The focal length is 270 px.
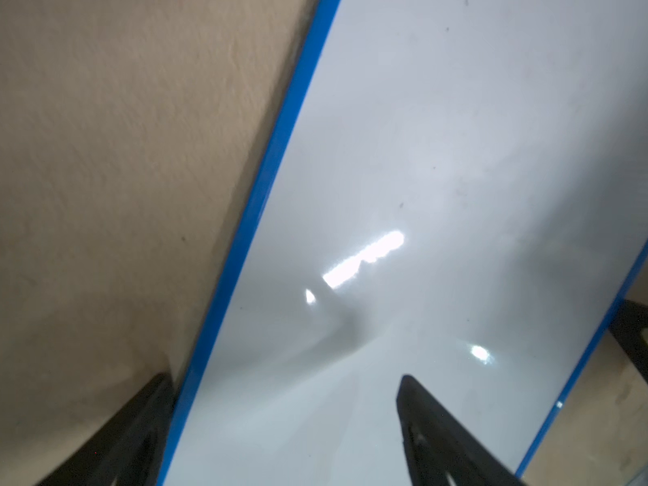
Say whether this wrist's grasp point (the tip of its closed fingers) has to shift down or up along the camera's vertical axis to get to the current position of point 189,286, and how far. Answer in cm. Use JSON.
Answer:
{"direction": "up", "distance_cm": 3.5}

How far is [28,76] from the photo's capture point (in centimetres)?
5.7

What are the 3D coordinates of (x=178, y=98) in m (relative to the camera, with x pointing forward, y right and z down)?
(0.070, -0.040, -0.037)

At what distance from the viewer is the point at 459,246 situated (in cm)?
11.9

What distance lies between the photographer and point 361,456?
0.440 ft

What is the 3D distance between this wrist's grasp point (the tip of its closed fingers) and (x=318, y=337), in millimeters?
21

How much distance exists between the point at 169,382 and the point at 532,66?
16.5 centimetres

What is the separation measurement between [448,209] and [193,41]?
100mm

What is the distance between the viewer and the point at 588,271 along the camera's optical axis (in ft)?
0.507

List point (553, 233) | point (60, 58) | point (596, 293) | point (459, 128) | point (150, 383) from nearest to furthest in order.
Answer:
point (60, 58), point (150, 383), point (459, 128), point (553, 233), point (596, 293)

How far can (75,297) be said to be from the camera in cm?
7.3

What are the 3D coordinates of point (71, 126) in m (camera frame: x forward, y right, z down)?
(0.063, -0.066, -0.029)

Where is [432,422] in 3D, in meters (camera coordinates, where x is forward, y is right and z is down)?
(0.080, 0.029, 0.046)

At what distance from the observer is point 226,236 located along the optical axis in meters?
0.085

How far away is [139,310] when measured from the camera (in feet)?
0.265

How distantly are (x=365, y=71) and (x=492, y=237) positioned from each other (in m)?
0.083

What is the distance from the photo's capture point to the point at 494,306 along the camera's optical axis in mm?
137

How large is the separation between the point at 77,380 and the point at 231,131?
0.089 meters

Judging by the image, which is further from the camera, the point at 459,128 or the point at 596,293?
the point at 596,293

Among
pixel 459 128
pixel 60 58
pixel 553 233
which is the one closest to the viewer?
pixel 60 58

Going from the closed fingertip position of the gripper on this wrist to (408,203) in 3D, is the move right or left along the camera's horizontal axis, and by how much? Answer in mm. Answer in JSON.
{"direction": "right", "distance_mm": 42}

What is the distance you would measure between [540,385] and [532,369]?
0.016 meters

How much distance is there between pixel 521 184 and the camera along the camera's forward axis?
0.121 m

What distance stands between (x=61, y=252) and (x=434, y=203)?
0.123 metres

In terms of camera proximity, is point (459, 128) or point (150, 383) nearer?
point (150, 383)

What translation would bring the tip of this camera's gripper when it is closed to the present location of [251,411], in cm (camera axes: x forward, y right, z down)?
(1.0, -1.7, 1.4)

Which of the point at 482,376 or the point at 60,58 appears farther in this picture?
the point at 482,376
